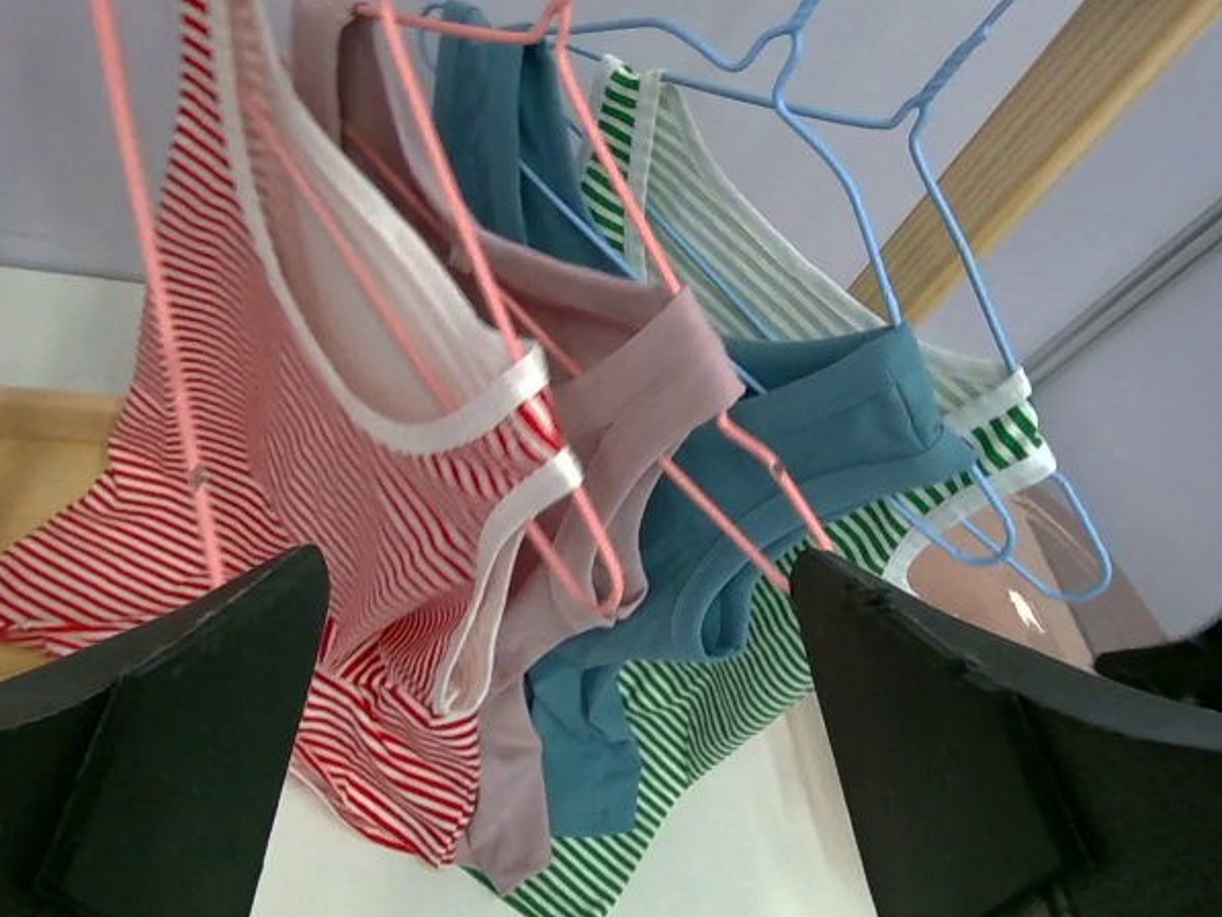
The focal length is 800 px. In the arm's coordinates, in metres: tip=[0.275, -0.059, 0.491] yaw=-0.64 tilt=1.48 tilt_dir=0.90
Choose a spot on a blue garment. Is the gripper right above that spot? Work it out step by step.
Blue garment: at (848, 416)
Spot straight below the gripper: (341, 880)
Error right in the picture ≈ 0.151 m
Error up in the picture ≈ 0.136 m
Picture right, in the arm's axes = (cos(yaw), sin(yaw)) = (cos(-0.64), sin(-0.64)) = (0.802, -0.597)
Picture up, in the arm's axes = (-sin(yaw), cos(yaw)) = (0.597, 0.802)
Move = error right × picture right + error up × picture up = 0.151 × (0.802, -0.597) + 0.136 × (0.597, 0.802) = (0.202, 0.019) m
Goal = tip + move = (0.275, -0.059) + (0.202, 0.019) = (0.477, -0.040) m
Distance to move = √(0.202² + 0.019²) = 0.203 m
Lined up (within 0.02 m)? 0.203 ≥ 0.02, so no
